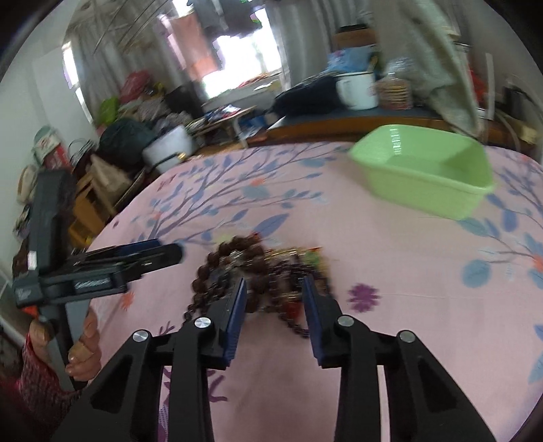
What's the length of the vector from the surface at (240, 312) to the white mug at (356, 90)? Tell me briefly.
My estimate is 46.1 centimeters.
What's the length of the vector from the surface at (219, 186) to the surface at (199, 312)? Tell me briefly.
My estimate is 26.4 centimeters.
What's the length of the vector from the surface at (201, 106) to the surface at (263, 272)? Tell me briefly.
My estimate is 221.8 centimeters.
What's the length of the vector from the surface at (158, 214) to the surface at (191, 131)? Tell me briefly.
My estimate is 160.9 centimeters.
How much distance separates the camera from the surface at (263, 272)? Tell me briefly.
I'd estimate 17.1 centimeters.
